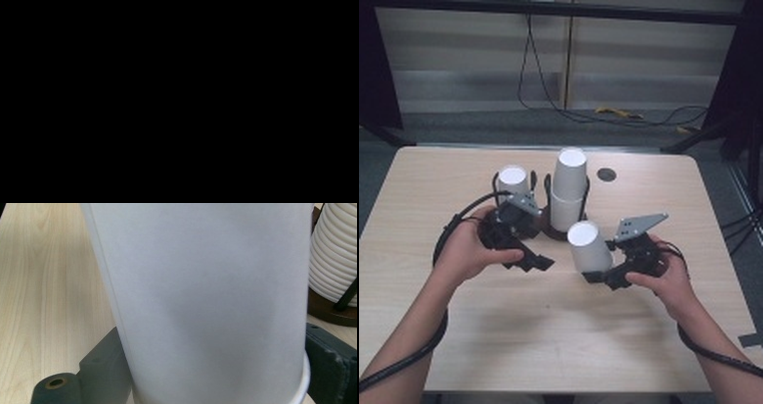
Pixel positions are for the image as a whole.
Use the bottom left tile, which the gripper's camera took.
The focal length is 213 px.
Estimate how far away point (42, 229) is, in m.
0.306
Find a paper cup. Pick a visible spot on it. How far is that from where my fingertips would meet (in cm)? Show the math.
Where the fingertips would meet: pixel (210, 336), depth ≈ 11.2 cm
Paper cup: pixel (203, 316), depth ≈ 5.5 cm
Forward = object depth − fingertip depth = 5.5 − 11.2 = -5.7 cm
Right of the fingertips ≈ -0.7 cm
Down from the fingertips ≈ -0.9 cm
Total distance = √(forward² + right² + down²) = √((-5.7)² + (-0.7)² + (-0.9)²) = 5.8 cm
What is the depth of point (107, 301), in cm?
21.1
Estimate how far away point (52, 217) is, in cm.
32.5
